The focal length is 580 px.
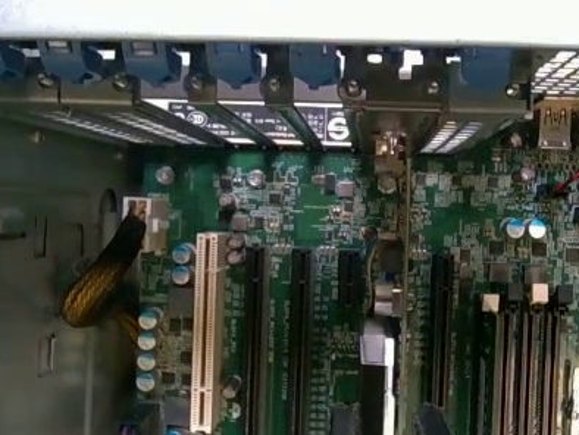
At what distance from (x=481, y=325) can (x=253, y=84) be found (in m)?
0.153

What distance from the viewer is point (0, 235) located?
185 millimetres

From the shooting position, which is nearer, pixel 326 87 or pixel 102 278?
pixel 326 87

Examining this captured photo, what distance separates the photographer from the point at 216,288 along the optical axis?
0.829ft

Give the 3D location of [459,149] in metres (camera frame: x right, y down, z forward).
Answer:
(0.068, -0.028, 0.228)

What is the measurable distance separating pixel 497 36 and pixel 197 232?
0.187 metres

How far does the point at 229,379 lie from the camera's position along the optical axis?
0.261 metres

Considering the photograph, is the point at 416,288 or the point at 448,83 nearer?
the point at 448,83

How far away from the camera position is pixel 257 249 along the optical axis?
0.834 ft

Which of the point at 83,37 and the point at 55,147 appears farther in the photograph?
the point at 55,147

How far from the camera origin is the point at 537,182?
0.247 meters

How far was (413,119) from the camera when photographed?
161 mm

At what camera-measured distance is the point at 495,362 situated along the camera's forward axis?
24.3 cm

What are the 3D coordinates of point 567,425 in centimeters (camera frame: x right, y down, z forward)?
(12.2, 9.1, 24.4)

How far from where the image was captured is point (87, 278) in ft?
0.662

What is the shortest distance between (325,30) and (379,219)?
0.157 meters

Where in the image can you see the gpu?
[376,429]

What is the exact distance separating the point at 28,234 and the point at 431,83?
13.9cm
